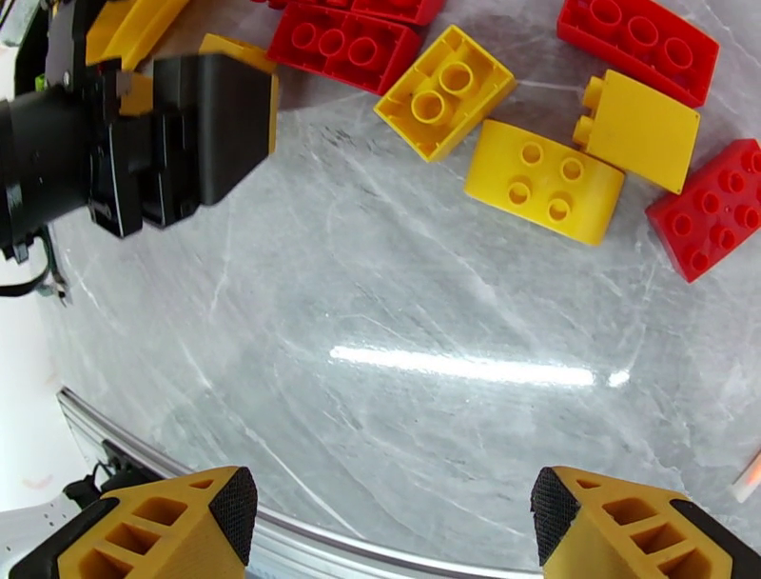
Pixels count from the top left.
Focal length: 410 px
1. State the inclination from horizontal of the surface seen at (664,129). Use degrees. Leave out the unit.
0
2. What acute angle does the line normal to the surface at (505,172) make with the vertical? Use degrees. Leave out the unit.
10
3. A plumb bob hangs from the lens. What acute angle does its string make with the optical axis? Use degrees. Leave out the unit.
29
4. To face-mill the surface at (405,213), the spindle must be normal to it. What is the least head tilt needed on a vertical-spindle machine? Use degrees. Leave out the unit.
0
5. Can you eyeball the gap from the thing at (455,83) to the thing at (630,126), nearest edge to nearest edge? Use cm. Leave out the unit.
2.6
